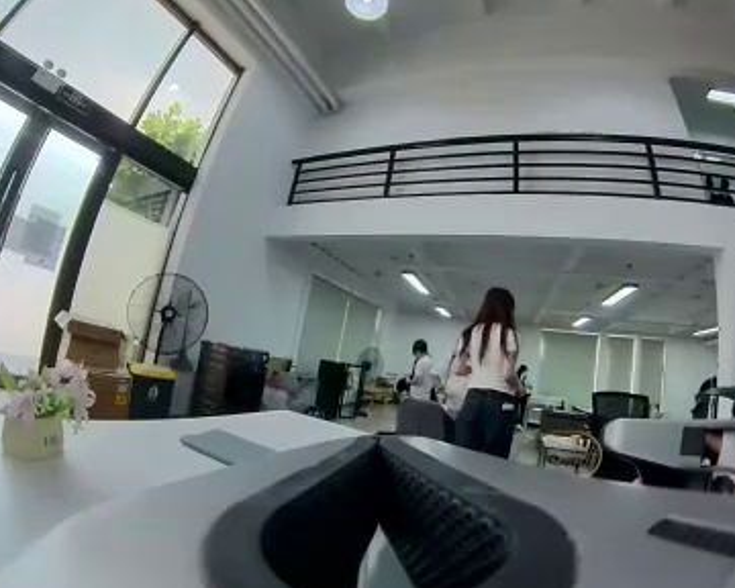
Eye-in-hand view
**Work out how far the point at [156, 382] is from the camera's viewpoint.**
2.22 m

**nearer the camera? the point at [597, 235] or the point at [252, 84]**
the point at [597, 235]

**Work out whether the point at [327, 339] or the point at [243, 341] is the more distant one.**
the point at [327, 339]

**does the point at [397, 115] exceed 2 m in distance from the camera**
yep

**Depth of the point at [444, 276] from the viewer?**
5.09 m

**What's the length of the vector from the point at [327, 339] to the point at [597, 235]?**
4.55 m

